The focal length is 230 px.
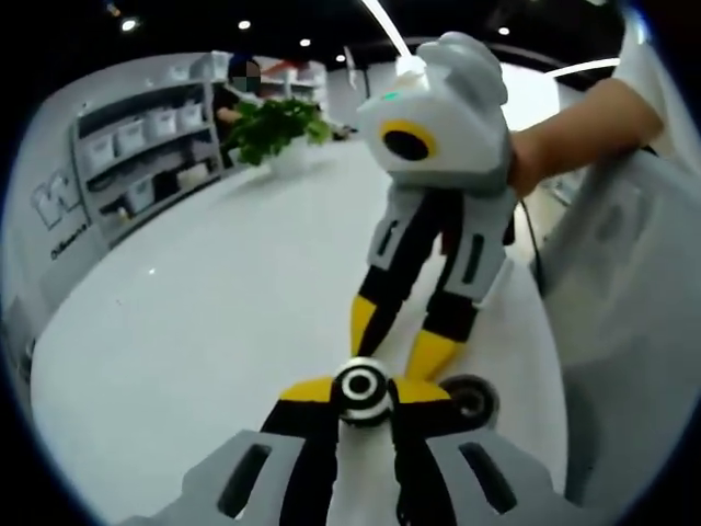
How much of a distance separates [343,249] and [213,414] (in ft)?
0.747

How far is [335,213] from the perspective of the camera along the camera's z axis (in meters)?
0.386

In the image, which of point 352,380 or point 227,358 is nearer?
point 352,380

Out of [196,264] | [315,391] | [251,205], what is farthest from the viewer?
[251,205]

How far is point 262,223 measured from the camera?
0.394 meters

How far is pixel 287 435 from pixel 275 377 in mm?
97

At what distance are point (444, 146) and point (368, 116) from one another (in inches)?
1.55

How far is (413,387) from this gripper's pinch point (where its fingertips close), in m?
0.031

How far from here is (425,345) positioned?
0.118m

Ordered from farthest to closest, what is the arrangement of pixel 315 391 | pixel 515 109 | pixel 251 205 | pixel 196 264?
pixel 515 109 > pixel 251 205 > pixel 196 264 > pixel 315 391

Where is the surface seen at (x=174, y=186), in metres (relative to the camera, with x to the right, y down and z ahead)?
(-1.700, -0.766, 1.559)

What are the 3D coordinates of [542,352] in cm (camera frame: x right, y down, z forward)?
(14.6, 6.6, 13.4)

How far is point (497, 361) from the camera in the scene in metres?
0.140

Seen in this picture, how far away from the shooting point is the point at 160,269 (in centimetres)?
31.1

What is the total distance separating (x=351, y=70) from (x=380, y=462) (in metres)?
2.262

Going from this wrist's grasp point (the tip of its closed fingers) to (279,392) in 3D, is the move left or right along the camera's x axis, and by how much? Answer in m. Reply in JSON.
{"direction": "left", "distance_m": 0.058}

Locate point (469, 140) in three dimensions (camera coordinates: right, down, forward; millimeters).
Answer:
(49, -57, 83)

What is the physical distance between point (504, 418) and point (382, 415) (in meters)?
0.080

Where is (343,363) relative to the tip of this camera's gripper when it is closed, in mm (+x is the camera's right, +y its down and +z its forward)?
(-14, 9, 43)

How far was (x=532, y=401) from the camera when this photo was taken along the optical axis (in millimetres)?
106

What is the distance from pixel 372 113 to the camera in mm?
94

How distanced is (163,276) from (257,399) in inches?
12.05

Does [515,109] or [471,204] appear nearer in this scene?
[471,204]

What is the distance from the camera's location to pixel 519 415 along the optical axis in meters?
0.101

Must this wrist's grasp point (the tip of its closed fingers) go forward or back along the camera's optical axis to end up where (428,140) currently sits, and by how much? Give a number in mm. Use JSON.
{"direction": "back", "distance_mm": 25}

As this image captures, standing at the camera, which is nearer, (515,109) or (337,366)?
(337,366)

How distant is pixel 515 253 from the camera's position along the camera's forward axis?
24.3 centimetres
